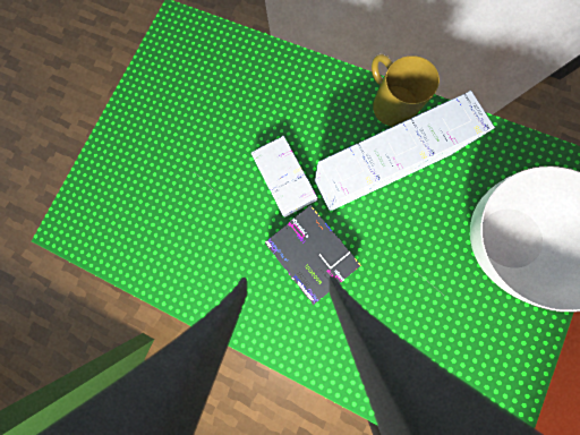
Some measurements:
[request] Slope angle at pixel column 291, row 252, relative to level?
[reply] 0 deg
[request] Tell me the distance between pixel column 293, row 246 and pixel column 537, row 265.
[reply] 0.358 meters
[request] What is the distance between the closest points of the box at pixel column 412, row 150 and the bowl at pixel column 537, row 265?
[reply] 0.065 meters
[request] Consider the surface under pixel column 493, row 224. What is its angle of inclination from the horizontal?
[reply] 0 deg
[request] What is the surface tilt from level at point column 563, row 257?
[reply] 41 deg
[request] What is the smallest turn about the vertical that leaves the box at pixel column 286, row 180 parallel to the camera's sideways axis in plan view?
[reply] 63 deg
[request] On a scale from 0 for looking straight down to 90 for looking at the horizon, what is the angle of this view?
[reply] 8 deg
